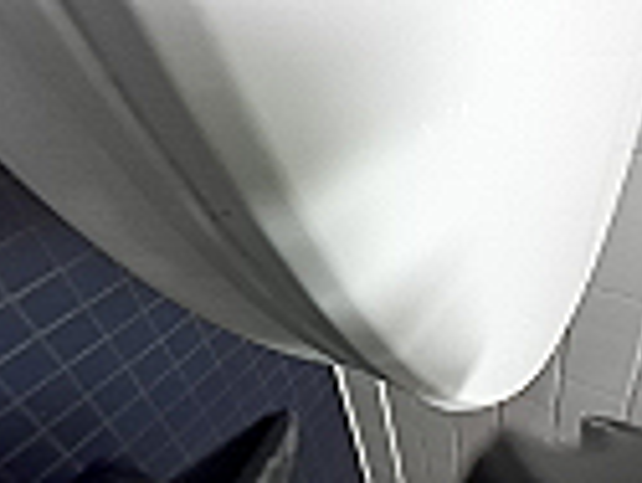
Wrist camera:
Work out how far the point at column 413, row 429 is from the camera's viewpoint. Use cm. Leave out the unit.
89.0
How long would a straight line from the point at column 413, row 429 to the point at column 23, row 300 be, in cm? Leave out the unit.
70.6
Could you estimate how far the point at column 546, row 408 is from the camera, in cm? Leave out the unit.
61.7
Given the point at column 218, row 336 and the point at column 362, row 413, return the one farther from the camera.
point at column 362, row 413
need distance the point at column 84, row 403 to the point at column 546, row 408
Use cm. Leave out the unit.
59.6
